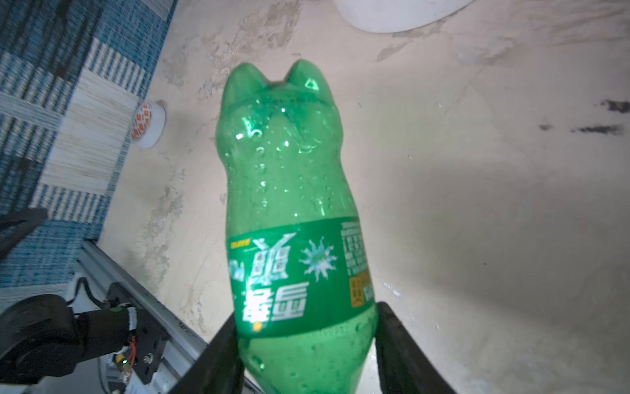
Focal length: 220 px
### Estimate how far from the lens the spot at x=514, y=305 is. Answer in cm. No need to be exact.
Close to 16cm.

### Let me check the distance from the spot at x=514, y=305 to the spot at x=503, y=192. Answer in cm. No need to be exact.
I get 8cm.

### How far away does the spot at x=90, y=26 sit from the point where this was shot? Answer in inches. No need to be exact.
19in from the camera.

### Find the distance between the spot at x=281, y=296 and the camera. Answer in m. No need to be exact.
Around 0.07m.

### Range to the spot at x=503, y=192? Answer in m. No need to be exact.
About 0.17m.

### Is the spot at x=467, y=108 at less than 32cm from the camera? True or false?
True.

